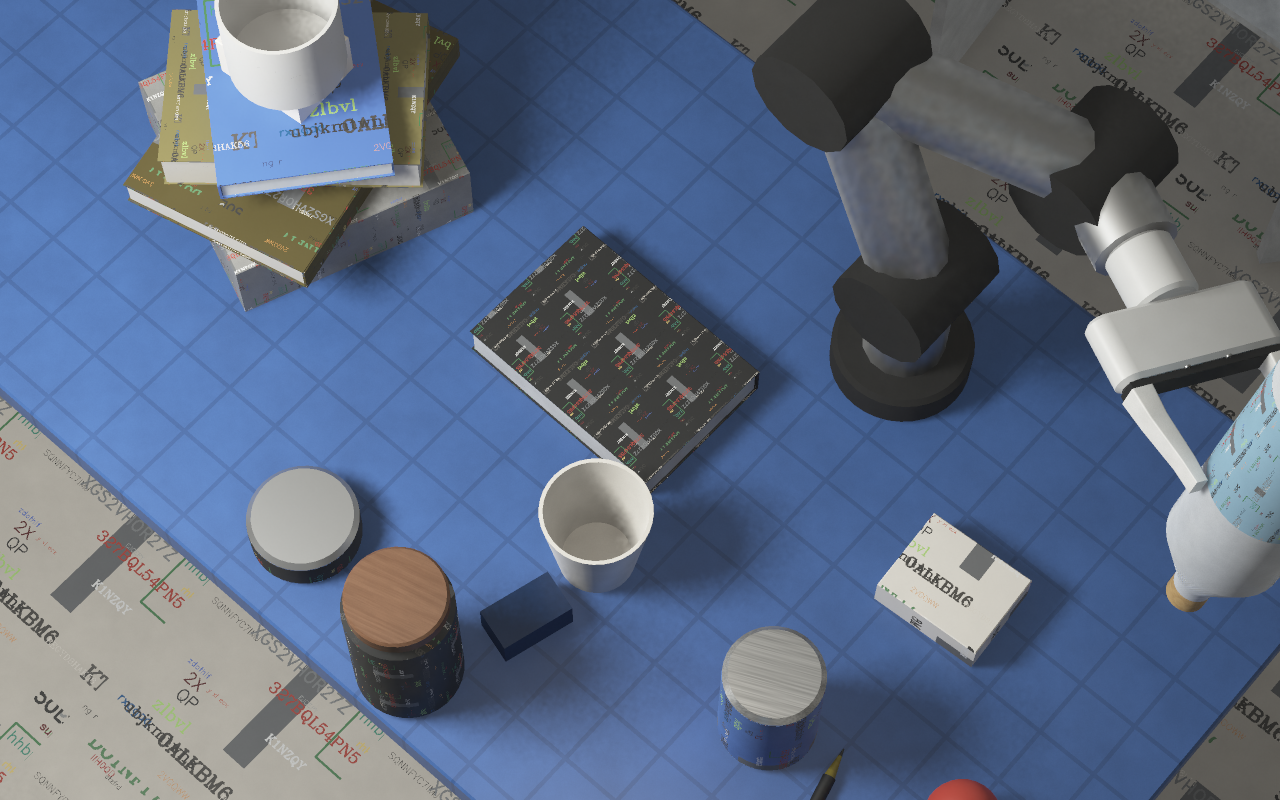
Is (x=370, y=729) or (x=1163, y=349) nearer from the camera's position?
(x=1163, y=349)

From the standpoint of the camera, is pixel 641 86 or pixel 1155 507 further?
pixel 641 86

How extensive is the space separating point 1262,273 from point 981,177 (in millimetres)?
311

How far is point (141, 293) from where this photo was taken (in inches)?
88.44

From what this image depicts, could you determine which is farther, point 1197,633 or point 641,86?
point 641,86

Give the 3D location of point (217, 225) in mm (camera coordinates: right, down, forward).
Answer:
(-321, -133, 2172)

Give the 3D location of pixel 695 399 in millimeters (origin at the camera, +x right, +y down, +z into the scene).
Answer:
(42, 0, 2177)

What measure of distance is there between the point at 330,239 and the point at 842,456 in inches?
16.73

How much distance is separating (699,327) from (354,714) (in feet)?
2.494

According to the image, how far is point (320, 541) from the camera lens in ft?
6.957

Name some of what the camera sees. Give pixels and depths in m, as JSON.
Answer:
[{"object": "can", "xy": [304, 524], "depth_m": 2.126}]

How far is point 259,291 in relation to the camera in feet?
7.289

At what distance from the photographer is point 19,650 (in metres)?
2.812

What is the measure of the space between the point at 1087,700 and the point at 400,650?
1.694 feet

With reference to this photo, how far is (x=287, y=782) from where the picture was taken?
2.757 metres

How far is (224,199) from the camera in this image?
2181 millimetres

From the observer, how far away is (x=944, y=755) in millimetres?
2090

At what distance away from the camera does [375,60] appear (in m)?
2.170
